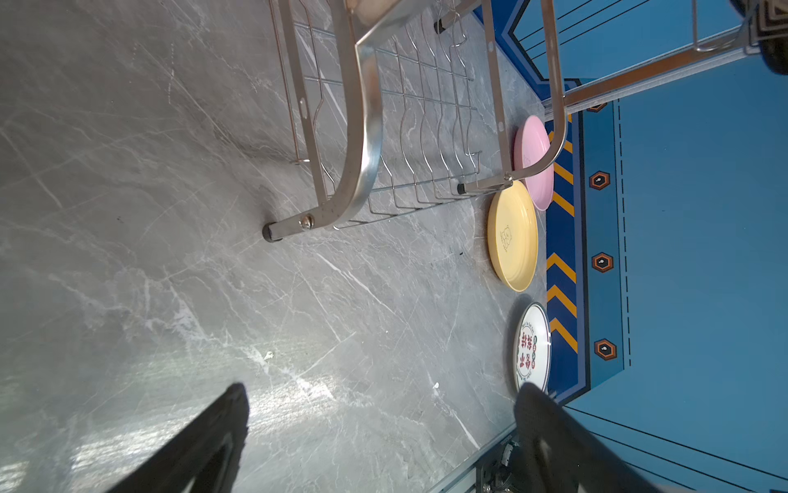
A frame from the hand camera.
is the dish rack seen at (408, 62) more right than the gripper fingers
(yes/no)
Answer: yes
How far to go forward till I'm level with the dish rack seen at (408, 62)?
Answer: Close to 37.0 cm.
